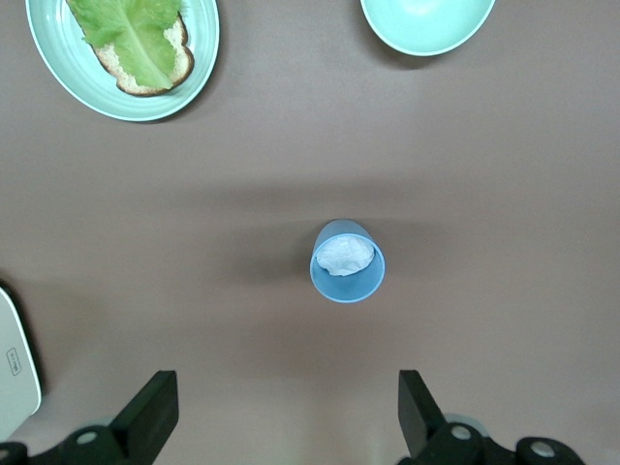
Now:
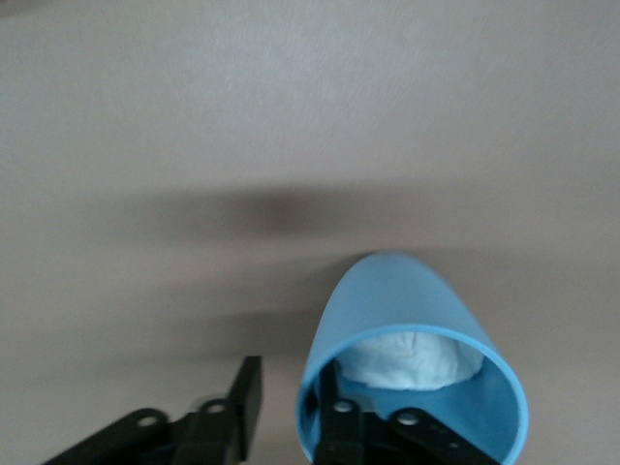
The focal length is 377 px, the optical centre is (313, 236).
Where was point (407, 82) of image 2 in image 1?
[353, 151]
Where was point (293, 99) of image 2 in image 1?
[303, 157]
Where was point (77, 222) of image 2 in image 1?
[205, 207]
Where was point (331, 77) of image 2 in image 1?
[320, 148]
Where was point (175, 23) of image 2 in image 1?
[254, 125]
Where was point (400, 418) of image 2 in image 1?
on the gripper
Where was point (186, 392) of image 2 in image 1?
[248, 289]
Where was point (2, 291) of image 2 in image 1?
[169, 236]
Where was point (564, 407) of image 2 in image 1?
[432, 305]
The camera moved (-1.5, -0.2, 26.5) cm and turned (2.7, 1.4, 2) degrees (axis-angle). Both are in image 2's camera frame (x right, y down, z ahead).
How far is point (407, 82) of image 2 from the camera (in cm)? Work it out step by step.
Same point in image 1: (353, 151)
Lens distortion: small
With the camera's turn undone = (353, 151) rotated by (-2.7, -1.4, -2) degrees = (341, 168)
Disparity in y = 168 - 82 = 86 px
Pixels from centre = 168 - 236 = -68 px
Depth = (focal length * move down - pixels from centre * move ahead) / disparity = (377 * (-0.2) - (-68) * 26.5) / 86 = (-75.4 - (-1802)) / 86 = 1726.6 / 86 = 20.1 cm
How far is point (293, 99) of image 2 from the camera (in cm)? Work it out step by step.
Same point in image 1: (303, 157)
Lens distortion: small
With the camera's turn undone = (303, 157) rotated by (-2.7, -1.4, -2) degrees = (291, 176)
Disparity in y = 176 - 99 = 77 px
Pixels from centre = 176 - 236 = -60 px
Depth = (focal length * move down - pixels from centre * move ahead) / disparity = (377 * (-0.2) - (-60) * 26.5) / 77 = (-75.4 - (-1590)) / 77 = 1514.6 / 77 = 19.7 cm
